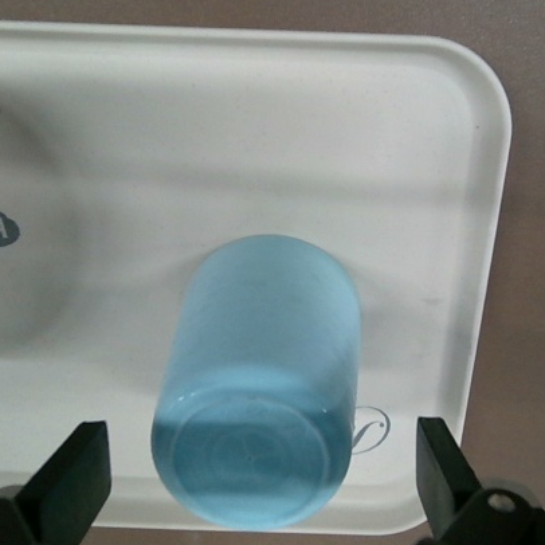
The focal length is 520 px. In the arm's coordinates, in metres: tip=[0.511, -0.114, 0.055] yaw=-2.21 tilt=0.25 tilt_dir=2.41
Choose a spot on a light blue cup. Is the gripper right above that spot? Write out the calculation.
Light blue cup: pixel (254, 418)
Going straight down, the gripper lands at: (265, 429)
Gap right in the image ≈ 0.001 m
Gap up in the image ≈ 0.026 m
Image right, in the arm's axes = (cos(yaw), sin(yaw)) = (cos(-2.21), sin(-2.21)) = (-0.597, -0.803)
Image up, in the arm's axes = (-sin(yaw), cos(yaw)) = (0.803, -0.597)
Move = gap right × image right + gap up × image up = 0.001 × (-0.597, -0.803) + 0.026 × (0.803, -0.597) = (0.020, -0.016) m
New position = tip + move = (0.511, -0.114) + (0.020, -0.016) = (0.531, -0.130) m
Distance to move = √(0.020² + (-0.016)²) = 0.026 m
Lined up (within 0.02 m)? 0.026 ≥ 0.02, so no
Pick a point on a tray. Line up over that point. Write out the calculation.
Tray: pixel (122, 149)
Going straight down, the gripper lands at: (265, 429)
Gap right in the image ≈ -0.057 m
Gap up in the image ≈ 0.078 m
Image right, in the arm's axes = (cos(yaw), sin(yaw)) = (cos(-2.21), sin(-2.21)) = (-0.597, -0.803)
Image up, in the arm's axes = (-sin(yaw), cos(yaw)) = (0.803, -0.597)
Move = gap right × image right + gap up × image up = -0.057 × (-0.597, -0.803) + 0.078 × (0.803, -0.597) = (0.097, -0.001) m
New position = tip + move = (0.511, -0.114) + (0.097, -0.001) = (0.608, -0.115) m
Distance to move = √(0.097² + (-0.001)²) = 0.097 m
Lined up before the move (within 0.02 m)? 0.097 ≥ 0.02, so no
